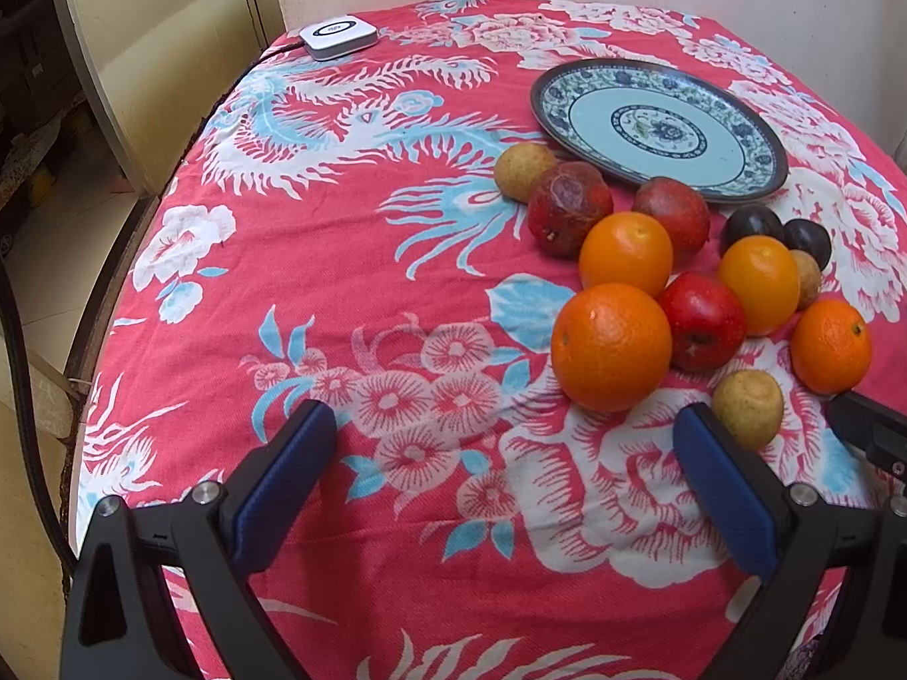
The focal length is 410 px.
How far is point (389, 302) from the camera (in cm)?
13.8
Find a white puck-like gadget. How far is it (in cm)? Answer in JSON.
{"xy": [337, 36], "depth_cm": 28.6}
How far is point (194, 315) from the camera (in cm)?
13.5
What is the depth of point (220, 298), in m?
0.140
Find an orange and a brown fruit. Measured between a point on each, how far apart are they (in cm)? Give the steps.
Orange: at (610, 343), depth ~ 9.5 cm
Brown fruit: at (518, 169), depth ~ 15.3 cm
Offset across the image ~ 6.3 cm
Depth offset = 15.3 - 9.5 = 5.8 cm
Distance = sqrt(offset across the image**2 + depth offset**2) = sqrt(6.3**2 + 5.8**2) = 8.6 cm
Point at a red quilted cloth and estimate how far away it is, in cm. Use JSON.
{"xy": [492, 539], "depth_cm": 9.2}
